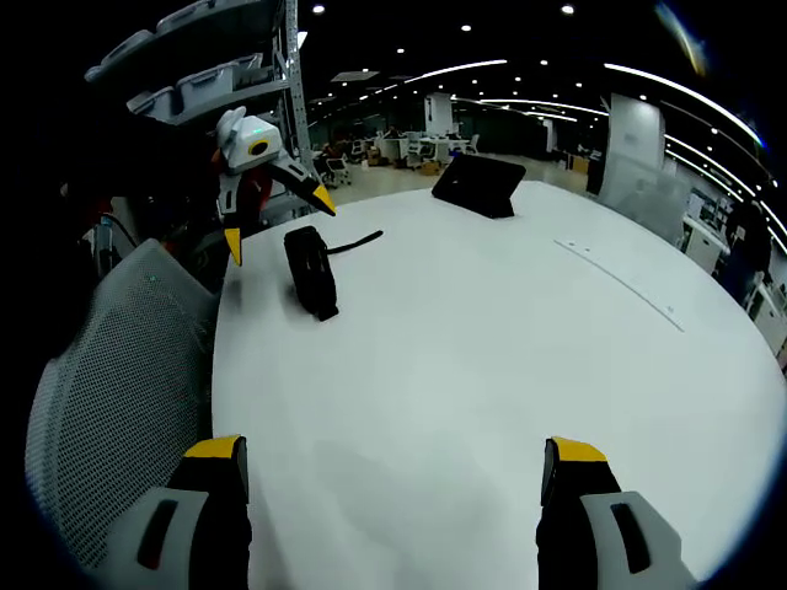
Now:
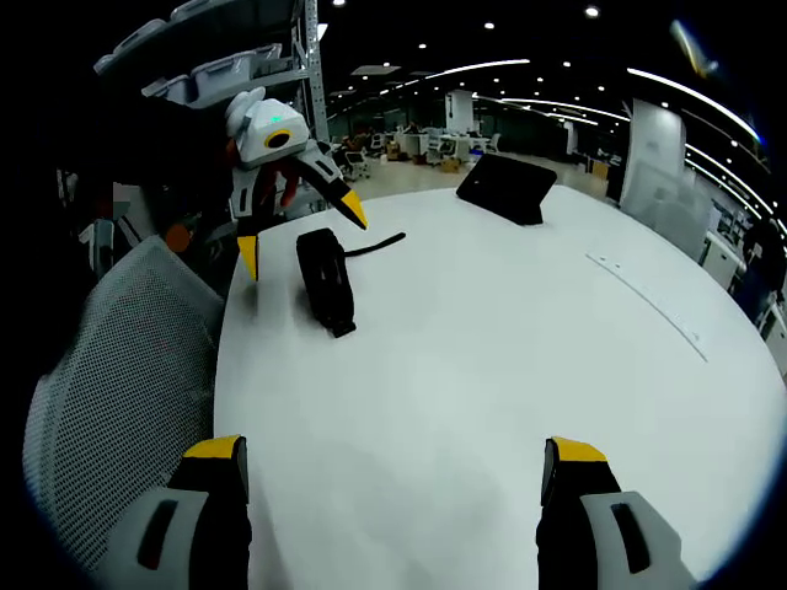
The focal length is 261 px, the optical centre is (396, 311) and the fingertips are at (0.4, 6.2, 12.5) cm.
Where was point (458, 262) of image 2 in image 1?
[433, 254]
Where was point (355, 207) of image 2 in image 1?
[326, 198]
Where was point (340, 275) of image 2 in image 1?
[322, 264]
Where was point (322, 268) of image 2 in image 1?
[308, 259]
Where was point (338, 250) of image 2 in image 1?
[321, 245]
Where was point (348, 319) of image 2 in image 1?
[333, 306]
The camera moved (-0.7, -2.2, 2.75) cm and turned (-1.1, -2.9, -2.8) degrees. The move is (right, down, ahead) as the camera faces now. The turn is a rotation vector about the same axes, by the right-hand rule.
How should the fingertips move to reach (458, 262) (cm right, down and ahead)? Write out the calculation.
In image 1: (433, 254)
Lens distortion: small
With the camera's turn undone = (433, 254) rotated by (1.1, 2.9, 2.8) degrees = (450, 250)
Parallax in y = 250 - 262 = -12 px
Pixels from centre = 250 - 311 = -61 px
Depth = (focal length * move down - pixels from centre * move ahead) / parallax = (261 * (-2.2) - (-61) * 2.75) / (-12) = (-574.2 - (-167.75)) / (-12) = -406.45 / (-12) = 33.9 cm
Right of the camera ~ 8.3 cm
Down from the camera ~ -6.6 cm
Offset = (right, down, depth) - fingertips = (8.3, -6.6, 33.9) - (0.4, 6.2, 12.5) = (7.9, -12.8, 21.4) cm
If I closed now, would that point be between the fingertips? no
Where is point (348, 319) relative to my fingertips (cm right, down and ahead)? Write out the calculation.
In image 1: (333, 306)
Lens distortion: small
With the camera's turn undone = (333, 306) rotated by (1.1, 2.9, 2.8) degrees = (347, 298)
Parallax in y = 298 - 319 = -21 px
Pixels from centre = 298 - 311 = -13 px
Depth = (focal length * move down - pixels from centre * move ahead) / parallax = (261 * (-2.2) - (-13) * 2.75) / (-21) = (-574.2 - (-35.75)) / (-21) = -538.45 / (-21) = 25.6 cm
Right of the camera = (x - centre x) * depth / focal length = (348 - 396) * 25.6 / 261 = -4.7 cm
Down from the camera = (y - centre y) * depth / focal length = (319 - 311) * 25.6 / 261 = 0.8 cm
Offset = (right, down, depth) - fingertips = (-4.7, 0.8, 25.6) - (0.4, 6.2, 12.5) = (-5.1, -5.4, 13.1) cm
If I closed now, would that point be between the fingertips? no
